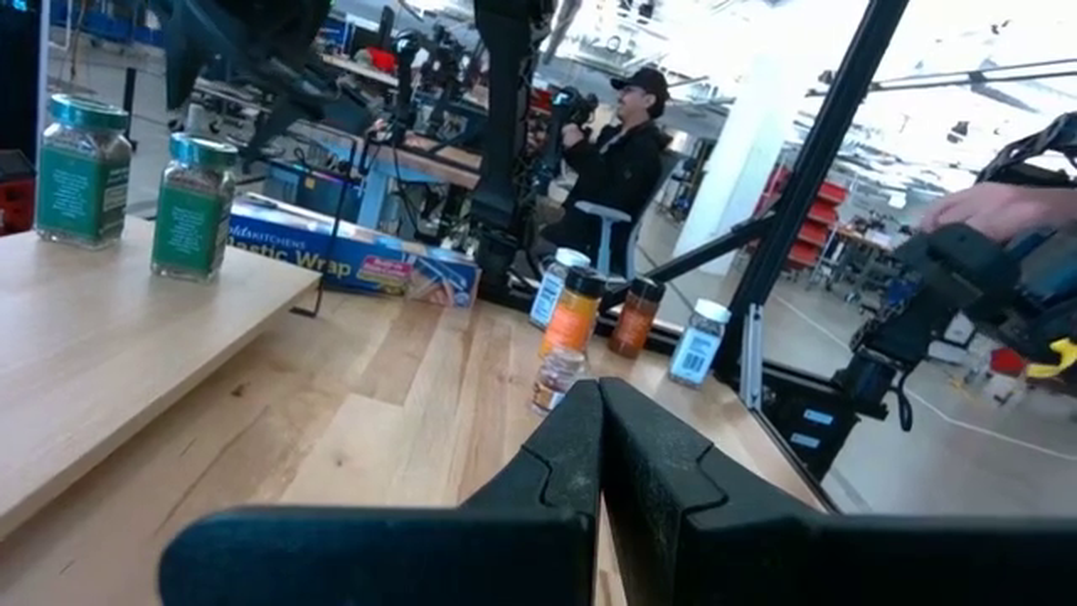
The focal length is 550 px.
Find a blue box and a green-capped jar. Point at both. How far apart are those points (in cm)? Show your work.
Blue box: pixel (379, 263), depth ≈ 64.9 cm
Green-capped jar: pixel (84, 169), depth ≈ 39.6 cm
Difference in the image plane ≈ 15.1 cm
Depth difference = 64.9 − 39.6 = 25.3 cm
Straight-line distance = √(difference in the image plane² + depth difference²) = √(15.1² + 25.3²) = 29.5 cm
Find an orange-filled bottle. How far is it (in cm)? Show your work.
Pixel: (626, 344)
Edges: (621, 353), (651, 280)
Apparent size = √((651 − 621)² + (353 − 280)²) = 79 px
Physical size ≈ 10.5 cm
Depth = focal length × physical size / apparent size = 550 × 10.5 / 79 = 73.1 cm
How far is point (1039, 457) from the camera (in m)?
3.23
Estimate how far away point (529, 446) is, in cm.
7.5
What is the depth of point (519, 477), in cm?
6.5
